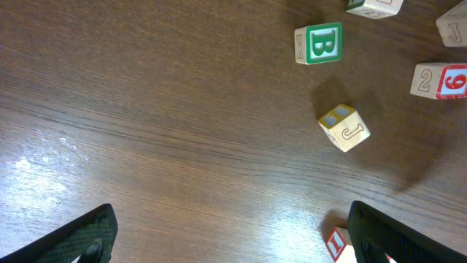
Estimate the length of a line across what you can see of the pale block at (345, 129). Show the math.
True size ≈ 4.0 cm
Edge pixels: (332, 109), (356, 145)
Size in the image = sqrt((356 - 332)^2 + (145 - 109)^2) = 43 px
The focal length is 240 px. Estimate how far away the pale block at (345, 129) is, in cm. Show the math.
Depth = focal length * true size / size in the image = 240 * 4.0 / 43 = 22.3 cm
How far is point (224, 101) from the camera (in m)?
0.236
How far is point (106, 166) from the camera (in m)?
0.253
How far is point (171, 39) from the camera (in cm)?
21.6
